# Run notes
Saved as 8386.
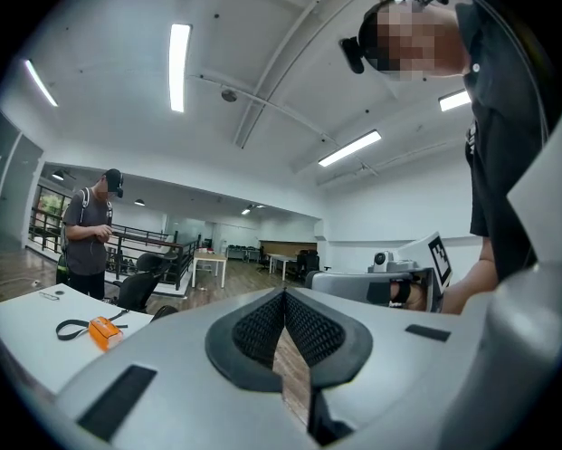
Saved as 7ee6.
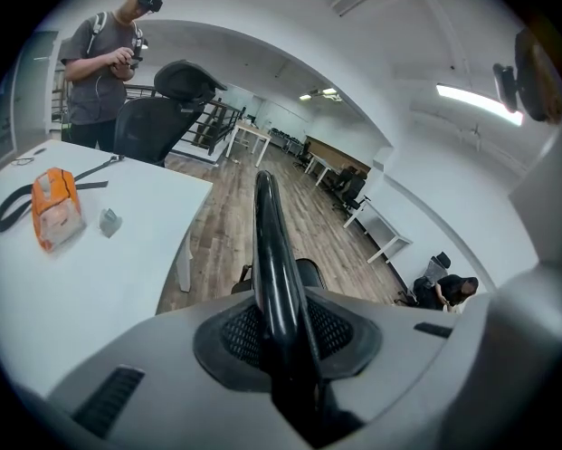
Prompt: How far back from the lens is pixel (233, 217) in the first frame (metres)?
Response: 6.1 meters

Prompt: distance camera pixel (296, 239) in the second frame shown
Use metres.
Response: 1.7 meters

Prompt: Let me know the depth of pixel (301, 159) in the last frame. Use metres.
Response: 5.5 meters

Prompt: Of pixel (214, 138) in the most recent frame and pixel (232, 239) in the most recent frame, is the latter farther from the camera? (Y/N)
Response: N

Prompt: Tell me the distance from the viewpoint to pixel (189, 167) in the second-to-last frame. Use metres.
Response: 2.4 meters

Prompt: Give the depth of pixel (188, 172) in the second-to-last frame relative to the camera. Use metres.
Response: 2.4 meters

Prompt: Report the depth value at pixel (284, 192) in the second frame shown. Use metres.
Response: 2.6 meters

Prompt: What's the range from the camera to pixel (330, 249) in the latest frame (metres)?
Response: 1.9 meters

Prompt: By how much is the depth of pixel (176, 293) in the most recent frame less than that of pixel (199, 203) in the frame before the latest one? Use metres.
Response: 4.8 meters

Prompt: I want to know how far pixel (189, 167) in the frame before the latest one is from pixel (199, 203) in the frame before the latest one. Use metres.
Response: 3.6 meters

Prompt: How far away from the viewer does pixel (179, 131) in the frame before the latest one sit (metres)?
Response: 2.2 meters

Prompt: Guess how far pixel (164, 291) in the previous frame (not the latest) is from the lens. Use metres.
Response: 2.0 meters

